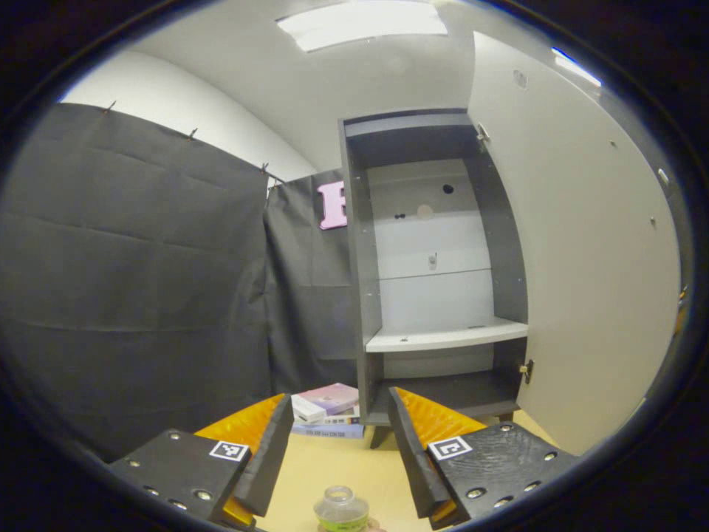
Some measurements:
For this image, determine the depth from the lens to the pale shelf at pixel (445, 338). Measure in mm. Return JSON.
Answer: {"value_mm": 473}
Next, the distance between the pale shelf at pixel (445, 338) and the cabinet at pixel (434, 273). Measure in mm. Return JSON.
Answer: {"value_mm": 309}
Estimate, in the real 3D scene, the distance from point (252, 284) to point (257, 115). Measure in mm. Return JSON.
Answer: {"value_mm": 1977}
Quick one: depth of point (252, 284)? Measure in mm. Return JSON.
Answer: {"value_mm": 1110}
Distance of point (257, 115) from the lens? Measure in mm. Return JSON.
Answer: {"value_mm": 1762}
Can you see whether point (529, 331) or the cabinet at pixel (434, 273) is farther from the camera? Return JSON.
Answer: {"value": "cabinet at pixel (434, 273)"}
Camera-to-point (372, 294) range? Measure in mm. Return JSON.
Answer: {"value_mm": 610}
